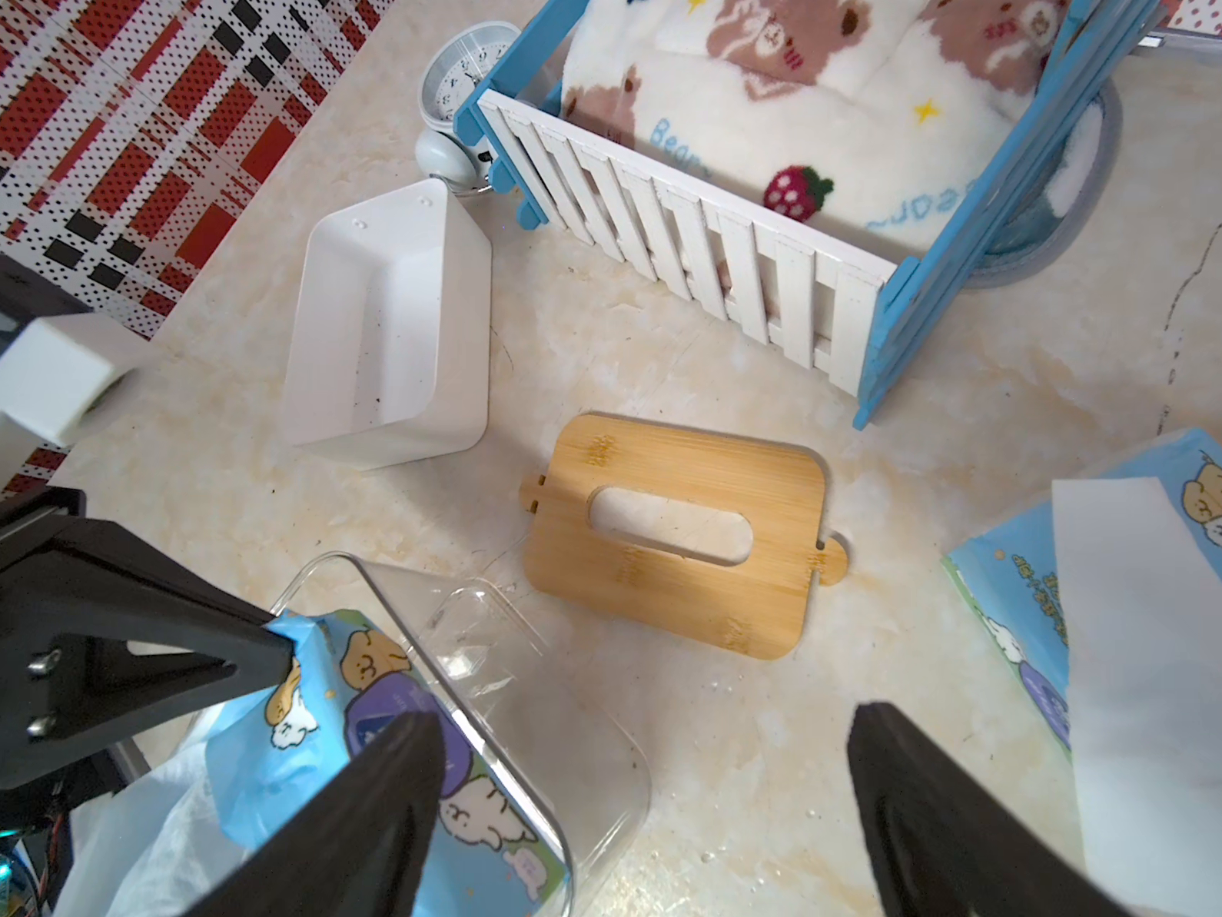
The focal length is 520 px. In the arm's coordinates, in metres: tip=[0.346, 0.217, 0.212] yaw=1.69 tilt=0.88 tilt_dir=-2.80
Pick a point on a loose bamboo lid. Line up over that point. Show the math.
Loose bamboo lid: pixel (680, 535)
Where the gripper would land: (742, 705)
Offset right in the image ~ -0.031 m
Offset up in the image ~ 0.087 m
Image right, in the arm's axes = (cos(yaw), sin(yaw)) = (cos(1.69), sin(1.69)) = (-0.119, 0.993)
Image up, in the arm's axes = (-sin(yaw), cos(yaw)) = (-0.993, -0.119)
Move = offset right * image right + offset up * image up = -0.031 * (-0.119, 0.993) + 0.087 * (-0.993, -0.119) = (-0.083, -0.041) m
Goal = tip + move = (0.346, 0.217) + (-0.083, -0.041) = (0.263, 0.176) m
Length of the move = sqrt((-0.083)**2 + (-0.041)**2) = 0.093 m
Lined up already (within 0.02 m)? 0.093 >= 0.02, so no
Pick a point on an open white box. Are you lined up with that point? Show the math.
Open white box: pixel (391, 334)
Where the gripper would land: (742, 705)
Offset right in the image ~ -0.267 m
Offset up in the image ~ 0.256 m
Image right, in the arm's axes = (cos(yaw), sin(yaw)) = (cos(1.69), sin(1.69)) = (-0.119, 0.993)
Image up, in the arm's axes = (-sin(yaw), cos(yaw)) = (-0.993, -0.119)
Move = offset right * image right + offset up * image up = -0.267 * (-0.119, 0.993) + 0.256 * (-0.993, -0.119) = (-0.222, -0.296) m
Goal = tip + move = (0.346, 0.217) + (-0.222, -0.296) = (0.124, -0.079) m
Length of the move = sqrt((-0.222)**2 + (-0.296)**2) = 0.370 m
Lined up (within 0.02 m)? 0.370 >= 0.02, so no
